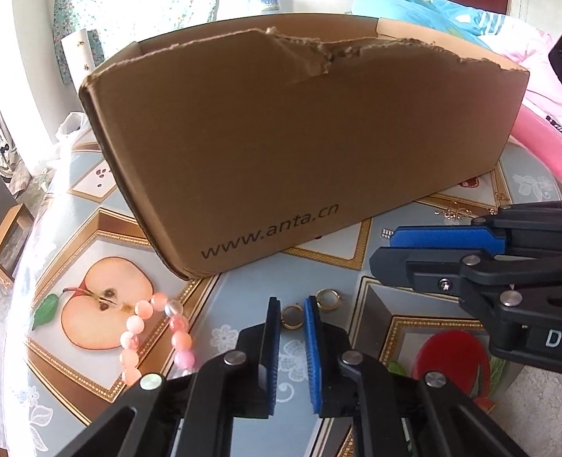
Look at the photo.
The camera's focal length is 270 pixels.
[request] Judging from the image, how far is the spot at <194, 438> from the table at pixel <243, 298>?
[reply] 9.0 centimeters
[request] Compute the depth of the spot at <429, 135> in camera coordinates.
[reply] 13.2 centimeters
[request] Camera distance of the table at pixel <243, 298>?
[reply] 13.5 centimeters
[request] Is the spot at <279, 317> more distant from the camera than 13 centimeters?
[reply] no
